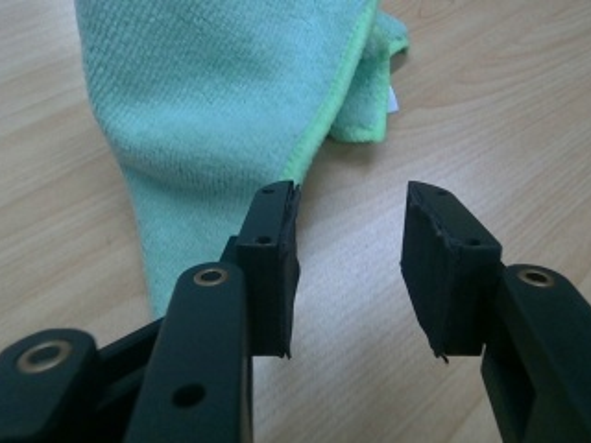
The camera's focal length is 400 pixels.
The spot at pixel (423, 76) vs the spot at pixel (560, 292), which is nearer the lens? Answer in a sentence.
Between the spot at pixel (423, 76) and the spot at pixel (560, 292), the one more in the foreground is the spot at pixel (560, 292).
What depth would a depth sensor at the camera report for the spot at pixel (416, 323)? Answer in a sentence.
The distance from the camera to the spot at pixel (416, 323) is 14.3 cm.
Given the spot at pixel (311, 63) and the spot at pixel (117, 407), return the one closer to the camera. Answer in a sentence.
Checking the spot at pixel (311, 63) against the spot at pixel (117, 407), the one with less depth is the spot at pixel (117, 407).
